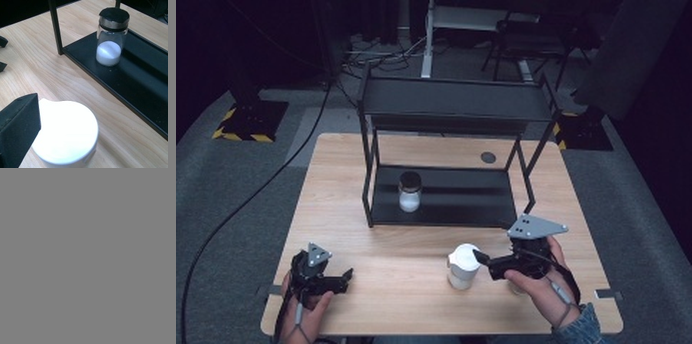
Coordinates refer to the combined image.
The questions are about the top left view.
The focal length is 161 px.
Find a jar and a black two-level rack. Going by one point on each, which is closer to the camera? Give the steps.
Jar: at (112, 37), depth ~ 30.2 cm
Black two-level rack: at (159, 84), depth ~ 33.3 cm
Depths: 30.2 < 33.3
Answer: jar
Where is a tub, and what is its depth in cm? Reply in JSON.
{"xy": [64, 142], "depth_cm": 13.3}
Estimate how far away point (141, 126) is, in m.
0.286
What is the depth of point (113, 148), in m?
0.260
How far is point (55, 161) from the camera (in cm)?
12.4
